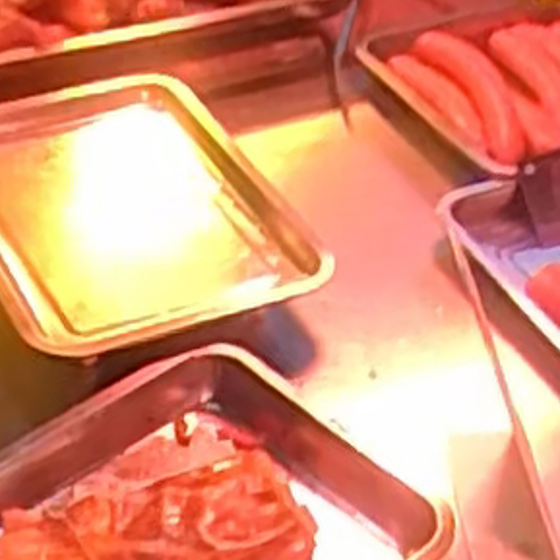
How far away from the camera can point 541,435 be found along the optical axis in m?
1.260

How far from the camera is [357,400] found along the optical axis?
101.2 centimetres

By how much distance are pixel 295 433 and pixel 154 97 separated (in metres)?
0.446

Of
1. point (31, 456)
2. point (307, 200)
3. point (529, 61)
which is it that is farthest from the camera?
point (529, 61)

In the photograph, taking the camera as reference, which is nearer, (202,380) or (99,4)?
(202,380)

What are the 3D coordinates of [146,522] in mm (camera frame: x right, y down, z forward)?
(-90, 163, 835)

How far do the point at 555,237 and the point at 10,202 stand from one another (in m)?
0.506

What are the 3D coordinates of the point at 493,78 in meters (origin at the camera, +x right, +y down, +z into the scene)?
(0.234, -0.220, 1.429)

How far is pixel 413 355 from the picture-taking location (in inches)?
41.65

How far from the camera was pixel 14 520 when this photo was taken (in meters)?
0.834

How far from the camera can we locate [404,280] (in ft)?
3.984

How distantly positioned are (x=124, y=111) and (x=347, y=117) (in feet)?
0.962

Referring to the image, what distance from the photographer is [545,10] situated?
1.536m

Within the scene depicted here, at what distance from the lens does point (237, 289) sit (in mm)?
1052

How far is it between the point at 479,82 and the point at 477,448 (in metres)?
0.579

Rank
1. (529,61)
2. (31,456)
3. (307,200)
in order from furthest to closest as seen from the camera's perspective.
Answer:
1. (529,61)
2. (307,200)
3. (31,456)

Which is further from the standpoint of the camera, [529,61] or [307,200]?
[529,61]

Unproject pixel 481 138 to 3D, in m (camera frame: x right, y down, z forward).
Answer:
(0.201, -0.140, 1.293)

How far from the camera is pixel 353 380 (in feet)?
3.358

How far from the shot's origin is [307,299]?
3.492ft

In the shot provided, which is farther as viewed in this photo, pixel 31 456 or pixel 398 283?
pixel 398 283

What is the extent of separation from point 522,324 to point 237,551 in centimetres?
35.1
